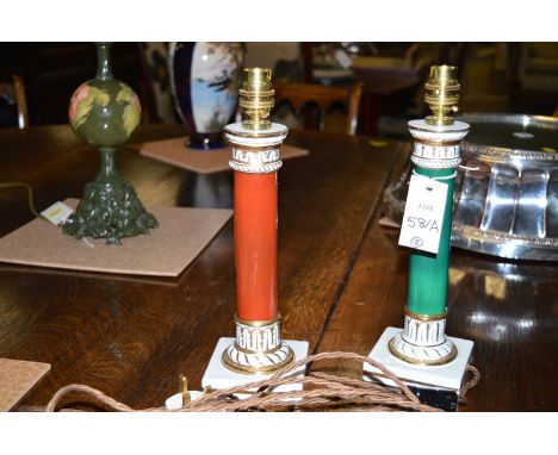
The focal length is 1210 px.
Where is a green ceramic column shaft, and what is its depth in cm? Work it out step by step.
Position in the image: (429, 263)
Edges: (425, 313), (445, 169)
Span in pixels = √((445 − 425)² + (313 − 169)²) = 145 px
True span ≈ 15.0 cm
Depth = focal length × true span ÷ span in pixels = 1210 × 15.0 ÷ 145 = 125.2 cm
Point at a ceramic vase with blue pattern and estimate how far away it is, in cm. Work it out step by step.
Position in the image: (205, 88)
Edges: (205, 43), (206, 149)
Span in pixels = √((206 − 205)² + (149 − 43)²) = 106 px
True span ≈ 18.6 cm
Depth = focal length × true span ÷ span in pixels = 1210 × 18.6 ÷ 106 = 212.3 cm
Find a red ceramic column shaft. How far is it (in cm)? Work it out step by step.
Position in the image: (255, 245)
Edges: (255, 174), (256, 319)
Span in pixels = √((256 − 255)² + (319 − 174)²) = 145 px
True span ≈ 14.7 cm
Depth = focal length × true span ÷ span in pixels = 1210 × 14.7 ÷ 145 = 122.7 cm
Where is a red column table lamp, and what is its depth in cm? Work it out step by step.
Position in the image: (254, 247)
Edges: (252, 380), (259, 68)
Span in pixels = √((259 − 252)² + (380 − 68)²) = 312 px
True span ≈ 31.5 cm
Depth = focal length × true span ÷ span in pixels = 1210 × 31.5 ÷ 312 = 122.2 cm
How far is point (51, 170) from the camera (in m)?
2.054
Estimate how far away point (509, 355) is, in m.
1.316
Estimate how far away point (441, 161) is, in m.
1.208
